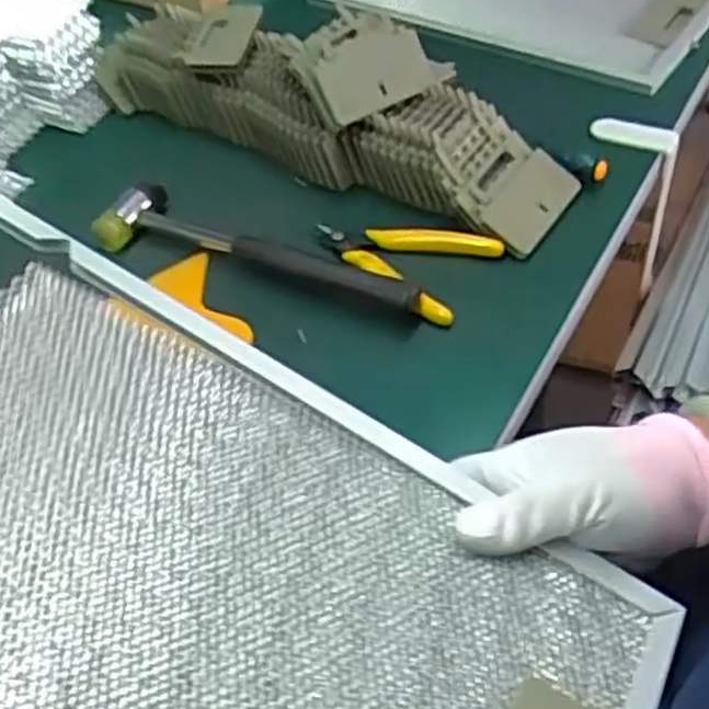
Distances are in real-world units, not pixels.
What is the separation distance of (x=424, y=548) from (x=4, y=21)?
0.607 metres

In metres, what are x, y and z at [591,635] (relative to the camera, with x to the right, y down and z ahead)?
(0.098, 0.117, 0.346)

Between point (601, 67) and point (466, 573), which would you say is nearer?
point (466, 573)

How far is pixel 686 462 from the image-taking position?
35.8 cm

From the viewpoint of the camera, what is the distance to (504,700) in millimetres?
323

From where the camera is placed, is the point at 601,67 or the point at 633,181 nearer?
the point at 633,181

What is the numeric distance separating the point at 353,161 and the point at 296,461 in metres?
0.301

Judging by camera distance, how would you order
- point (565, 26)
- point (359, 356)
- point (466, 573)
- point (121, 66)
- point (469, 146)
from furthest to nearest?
point (565, 26) > point (121, 66) > point (469, 146) > point (359, 356) > point (466, 573)

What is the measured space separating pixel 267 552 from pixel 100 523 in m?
0.073

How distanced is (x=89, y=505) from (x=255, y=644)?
0.312 ft

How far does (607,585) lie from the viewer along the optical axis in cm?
35.9

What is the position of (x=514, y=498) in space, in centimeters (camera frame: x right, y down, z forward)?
(6.8, 6.2, 36.0)

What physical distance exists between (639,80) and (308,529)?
50.3 centimetres

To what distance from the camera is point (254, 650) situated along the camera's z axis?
13.35 inches

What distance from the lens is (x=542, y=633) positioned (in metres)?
0.344

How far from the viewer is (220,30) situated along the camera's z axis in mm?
684

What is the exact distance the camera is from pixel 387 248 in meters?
0.586

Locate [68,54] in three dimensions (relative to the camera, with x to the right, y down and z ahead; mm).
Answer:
(-223, -231, 702)

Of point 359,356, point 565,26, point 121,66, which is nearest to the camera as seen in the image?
point 359,356

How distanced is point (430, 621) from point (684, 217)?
0.570 m

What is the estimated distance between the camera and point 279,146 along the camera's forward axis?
63.9 centimetres

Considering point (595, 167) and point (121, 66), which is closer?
point (595, 167)

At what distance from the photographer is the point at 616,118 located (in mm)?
672
